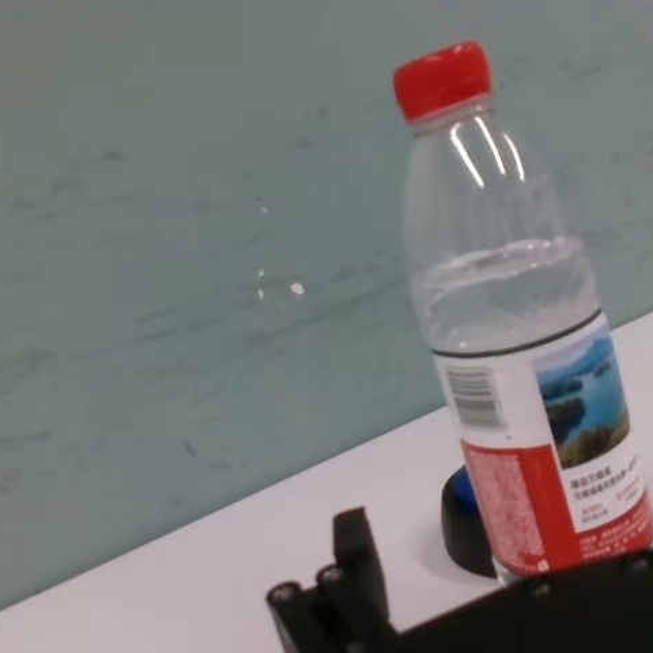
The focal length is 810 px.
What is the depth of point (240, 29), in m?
0.53
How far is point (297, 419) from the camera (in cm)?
58.0
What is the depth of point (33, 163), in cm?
49.3
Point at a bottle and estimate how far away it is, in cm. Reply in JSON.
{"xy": [502, 282], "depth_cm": 27.6}
